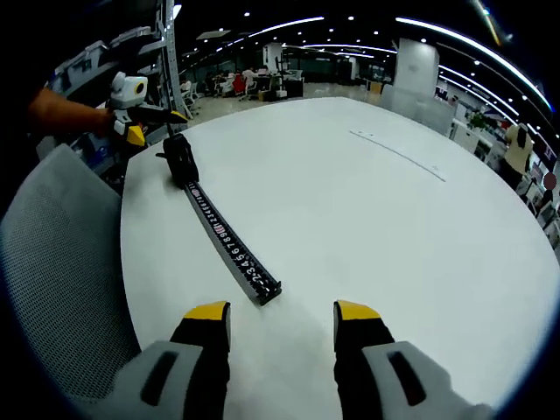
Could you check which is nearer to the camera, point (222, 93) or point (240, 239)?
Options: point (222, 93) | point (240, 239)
point (240, 239)
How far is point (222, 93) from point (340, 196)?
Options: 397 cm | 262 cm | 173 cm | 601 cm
601 cm
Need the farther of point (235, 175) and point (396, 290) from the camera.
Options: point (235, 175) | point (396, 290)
point (235, 175)
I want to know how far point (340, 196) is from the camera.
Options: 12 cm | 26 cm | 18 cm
26 cm
